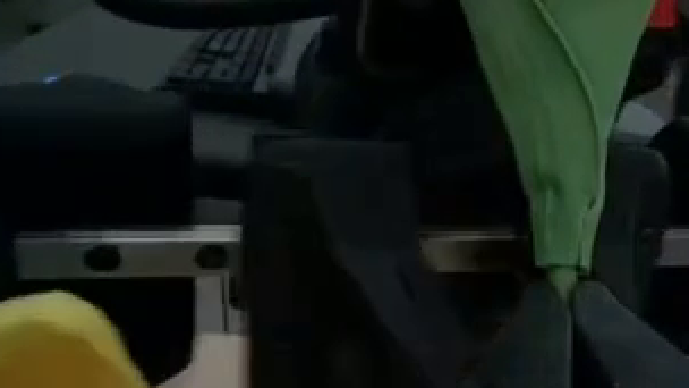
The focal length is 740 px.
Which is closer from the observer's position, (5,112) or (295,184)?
(295,184)

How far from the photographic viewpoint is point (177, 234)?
6.08 inches

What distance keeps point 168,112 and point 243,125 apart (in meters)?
0.670

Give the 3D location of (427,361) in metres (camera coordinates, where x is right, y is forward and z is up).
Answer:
(0.012, 0.108, -0.025)

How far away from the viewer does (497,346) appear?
81 mm

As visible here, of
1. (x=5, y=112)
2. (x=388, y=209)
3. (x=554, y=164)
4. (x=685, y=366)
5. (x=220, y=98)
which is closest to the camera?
(x=685, y=366)

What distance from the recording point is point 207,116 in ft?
2.732

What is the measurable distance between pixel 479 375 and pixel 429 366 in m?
0.034

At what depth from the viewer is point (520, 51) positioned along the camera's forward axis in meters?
0.113

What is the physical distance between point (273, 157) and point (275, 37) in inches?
36.03

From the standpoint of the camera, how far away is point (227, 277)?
0.500 ft

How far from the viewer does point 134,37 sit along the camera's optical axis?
1.043 m

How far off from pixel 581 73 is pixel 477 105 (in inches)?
2.09

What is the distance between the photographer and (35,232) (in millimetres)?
157

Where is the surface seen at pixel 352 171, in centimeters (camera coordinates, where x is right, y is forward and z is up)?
(0.2, 13.6, 0.4)

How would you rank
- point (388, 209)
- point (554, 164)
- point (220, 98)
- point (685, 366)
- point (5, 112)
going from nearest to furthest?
1. point (685, 366)
2. point (554, 164)
3. point (388, 209)
4. point (5, 112)
5. point (220, 98)

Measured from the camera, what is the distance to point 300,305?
132mm

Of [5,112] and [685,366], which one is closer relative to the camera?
[685,366]

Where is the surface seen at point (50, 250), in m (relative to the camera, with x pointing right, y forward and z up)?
(-0.055, 0.157, -0.011)

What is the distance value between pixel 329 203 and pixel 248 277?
2.6cm

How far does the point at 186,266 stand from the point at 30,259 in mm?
30

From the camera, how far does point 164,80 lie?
2.844 ft

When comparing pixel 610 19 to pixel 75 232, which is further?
pixel 75 232
